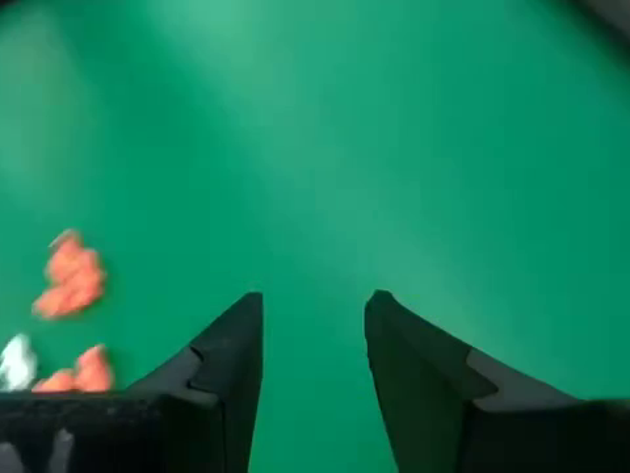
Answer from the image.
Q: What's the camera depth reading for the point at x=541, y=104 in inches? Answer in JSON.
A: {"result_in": 11.4}
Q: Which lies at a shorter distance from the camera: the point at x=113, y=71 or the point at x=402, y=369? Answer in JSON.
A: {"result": "point at x=402, y=369"}
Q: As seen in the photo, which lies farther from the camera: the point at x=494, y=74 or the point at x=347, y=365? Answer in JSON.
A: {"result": "point at x=494, y=74"}
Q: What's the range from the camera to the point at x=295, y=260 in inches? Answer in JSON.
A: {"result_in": 10.9}
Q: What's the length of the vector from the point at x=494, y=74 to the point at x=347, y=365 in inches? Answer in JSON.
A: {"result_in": 8.8}
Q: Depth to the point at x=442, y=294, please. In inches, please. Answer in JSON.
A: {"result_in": 10.0}
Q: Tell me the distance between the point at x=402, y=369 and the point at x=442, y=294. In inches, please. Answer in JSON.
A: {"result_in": 7.1}
